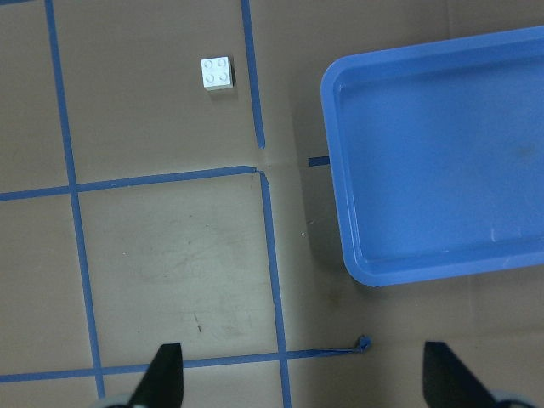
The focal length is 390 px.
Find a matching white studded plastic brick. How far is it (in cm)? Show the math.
Location: (216, 68)
Endpoints: (214, 58), (218, 88)
Size in the image = sqrt((218 - 214)**2 + (88 - 58)**2) = 30 px
Actual size ~ 3.5 cm
Depth = focal length * actual size / size in the image = 390 * 3.5 / 30 = 45.5 cm
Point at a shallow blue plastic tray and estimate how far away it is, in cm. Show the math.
Location: (435, 125)
Endpoints: (430, 44), (462, 274)
Size in the image = sqrt((462 - 430)**2 + (274 - 44)**2) = 232 px
Actual size ~ 26.6 cm
Depth = focal length * actual size / size in the image = 390 * 26.6 / 232 = 44.7 cm
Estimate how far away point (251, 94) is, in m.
0.48
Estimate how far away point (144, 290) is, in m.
0.51
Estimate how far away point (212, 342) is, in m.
0.51
